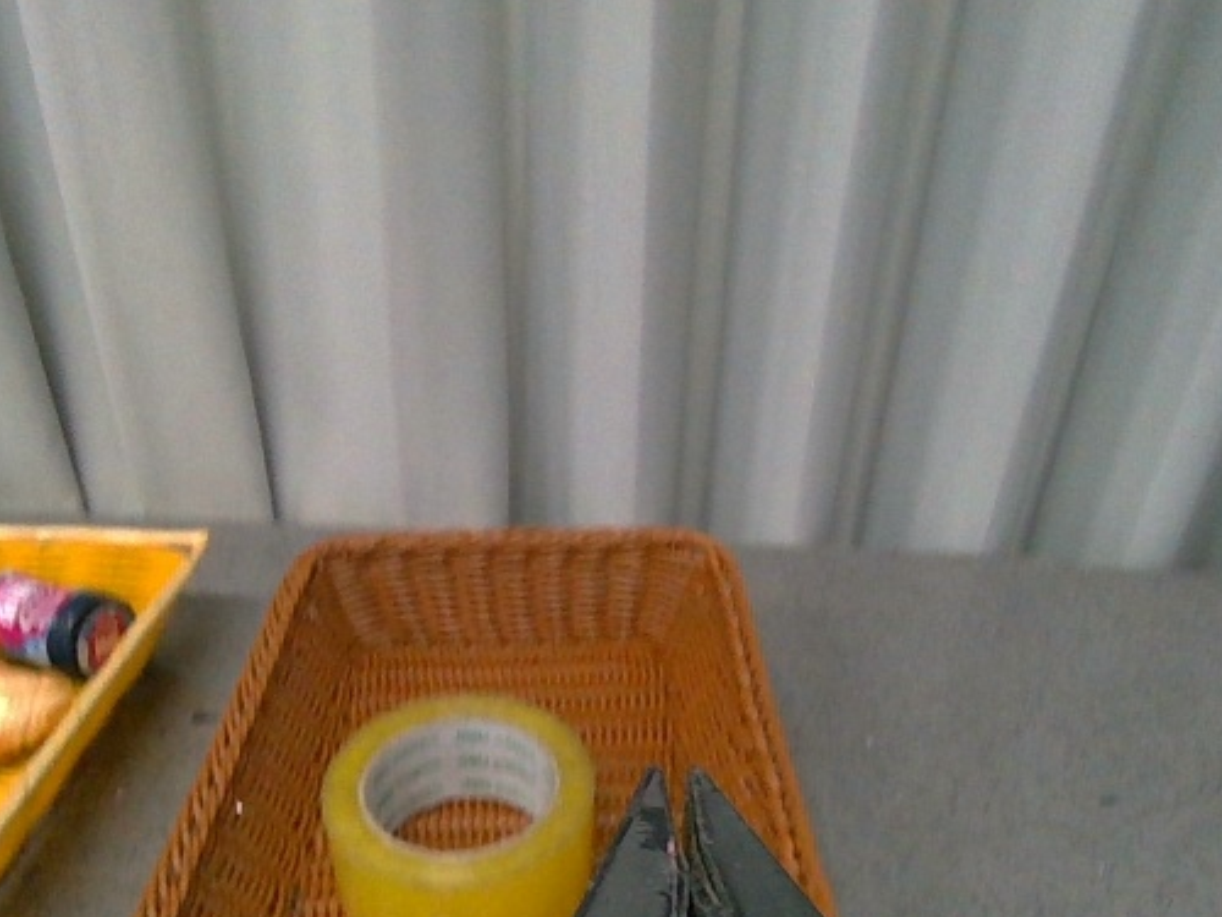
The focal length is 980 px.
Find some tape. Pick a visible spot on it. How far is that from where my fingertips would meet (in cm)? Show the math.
Where the fingertips would meet: at (645, 790), depth ≈ 10.0 cm
Tape: at (438, 908), depth ≈ 35.5 cm
Ahead = object depth - fingertip depth = 35.5 - 10.0 = 25.5 cm
Right of the fingertips ≈ -5.5 cm
Down from the fingertips ≈ 10.1 cm
Straight-line distance = √(ahead² + right² + down²) = √(25.5² + (-5.5)² + 10.1²) = 28.0 cm
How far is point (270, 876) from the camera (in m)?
0.40
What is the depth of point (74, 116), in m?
0.54
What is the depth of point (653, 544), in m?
0.56
